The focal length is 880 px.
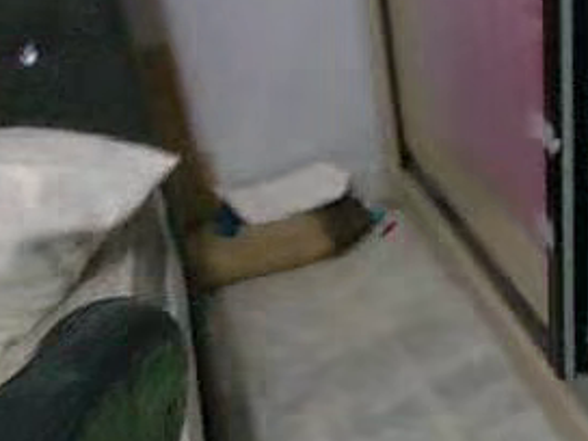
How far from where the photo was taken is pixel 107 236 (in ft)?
3.295

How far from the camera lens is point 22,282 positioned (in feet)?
2.952

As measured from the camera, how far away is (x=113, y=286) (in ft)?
3.144

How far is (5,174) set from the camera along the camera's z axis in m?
0.917

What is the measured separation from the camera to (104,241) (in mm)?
1048

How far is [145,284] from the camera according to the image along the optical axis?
0.958 metres

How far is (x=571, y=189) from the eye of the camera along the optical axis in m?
1.047

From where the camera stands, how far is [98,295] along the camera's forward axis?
94.3cm

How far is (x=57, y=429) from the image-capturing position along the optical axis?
72 millimetres
